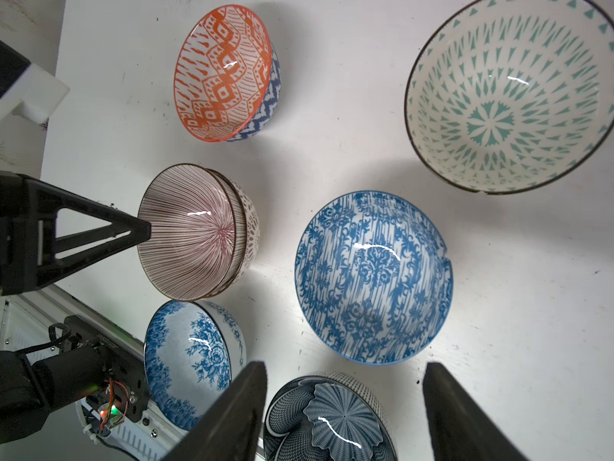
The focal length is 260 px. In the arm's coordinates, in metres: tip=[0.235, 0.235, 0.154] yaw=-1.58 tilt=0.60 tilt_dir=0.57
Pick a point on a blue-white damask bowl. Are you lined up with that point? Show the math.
Blue-white damask bowl: pixel (371, 275)
Spot straight below the gripper: (394, 297)
Offset right in the image: about -0.021 m
Offset up in the image: about 0.016 m
Image right, in the arm's axes = (cos(yaw), sin(yaw)) = (cos(-1.58), sin(-1.58)) = (-0.009, -1.000)
Image up, in the arm's axes = (-sin(yaw), cos(yaw)) = (1.000, -0.009)
Move = offset right * image right + offset up * image up = -0.021 * (-0.009, -1.000) + 0.016 * (1.000, -0.009) = (0.016, 0.021) m
New position = tip + move = (0.235, 0.235) + (0.016, 0.021) = (0.251, 0.256) m
Length of the move = sqrt(0.016^2 + 0.021^2) = 0.026 m
Lined up (within 0.02 m)? 0.026 >= 0.02, so no
